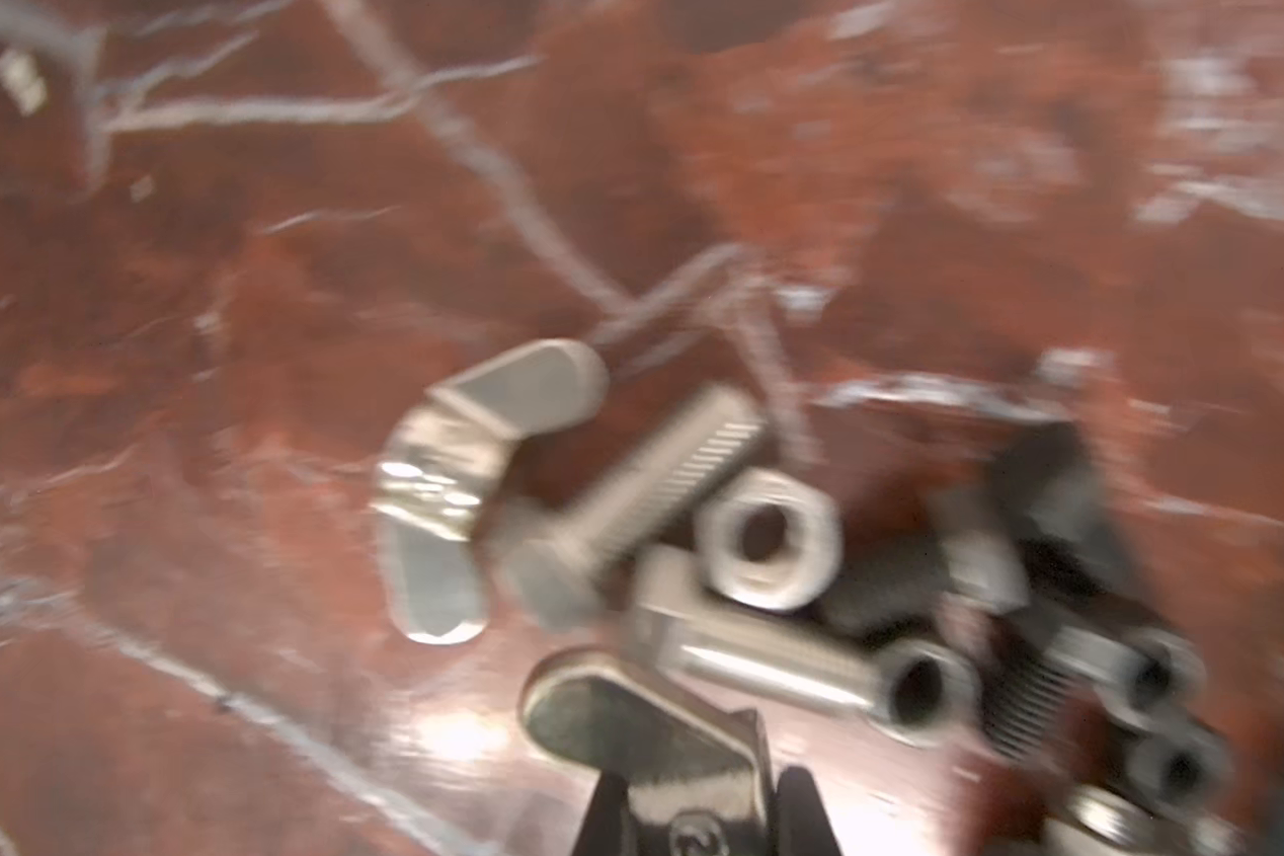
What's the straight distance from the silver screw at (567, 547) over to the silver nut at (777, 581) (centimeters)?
Roughly 3.9 centimeters
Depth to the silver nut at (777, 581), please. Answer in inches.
Roughly 5.1 inches
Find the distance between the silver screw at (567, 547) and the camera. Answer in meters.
Roughly 0.120 meters
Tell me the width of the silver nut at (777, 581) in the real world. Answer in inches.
Roughly 1.1 inches
